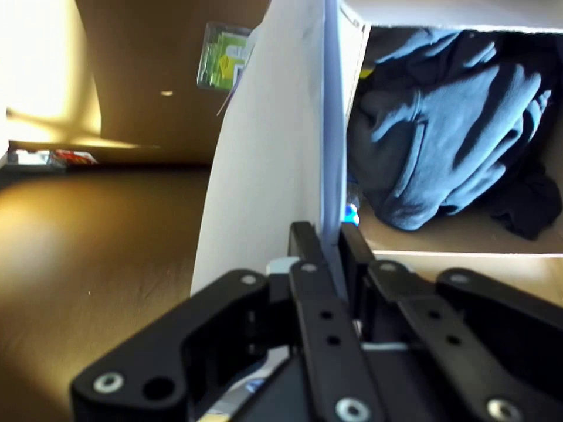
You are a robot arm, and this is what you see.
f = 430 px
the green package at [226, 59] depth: 65.1 cm.
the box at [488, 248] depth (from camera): 68.9 cm.
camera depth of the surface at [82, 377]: 8.3 cm.
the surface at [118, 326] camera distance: 51.8 cm.
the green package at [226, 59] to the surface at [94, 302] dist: 39.9 cm.
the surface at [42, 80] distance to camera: 62.1 cm.
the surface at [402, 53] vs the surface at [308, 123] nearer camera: The surface at [308, 123].
